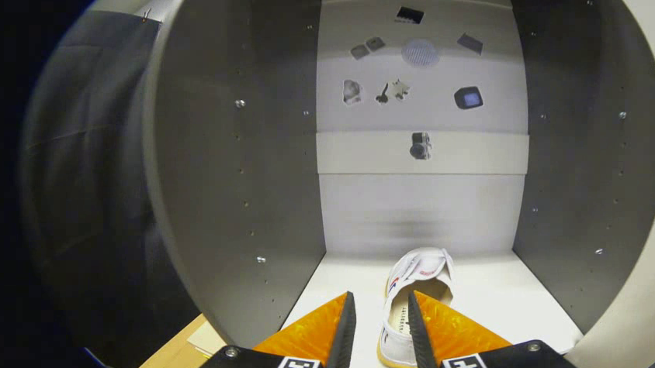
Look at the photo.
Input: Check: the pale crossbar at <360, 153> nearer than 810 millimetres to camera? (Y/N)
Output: Y
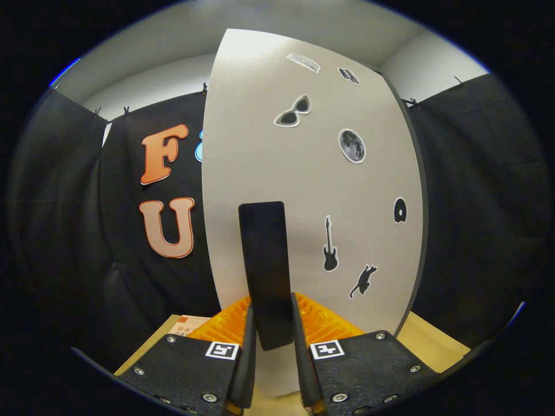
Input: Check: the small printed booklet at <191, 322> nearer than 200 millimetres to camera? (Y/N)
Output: N
